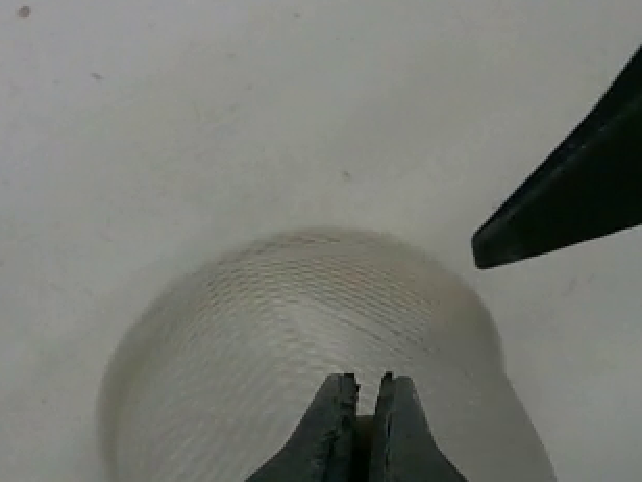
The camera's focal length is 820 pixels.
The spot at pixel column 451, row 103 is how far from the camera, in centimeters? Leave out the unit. 44
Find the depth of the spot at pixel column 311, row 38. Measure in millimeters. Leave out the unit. 437
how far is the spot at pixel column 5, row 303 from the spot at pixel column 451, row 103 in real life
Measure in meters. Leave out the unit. 0.24
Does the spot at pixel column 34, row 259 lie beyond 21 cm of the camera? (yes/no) yes
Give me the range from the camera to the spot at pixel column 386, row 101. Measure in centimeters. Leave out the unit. 43
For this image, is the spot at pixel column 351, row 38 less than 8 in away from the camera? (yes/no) no
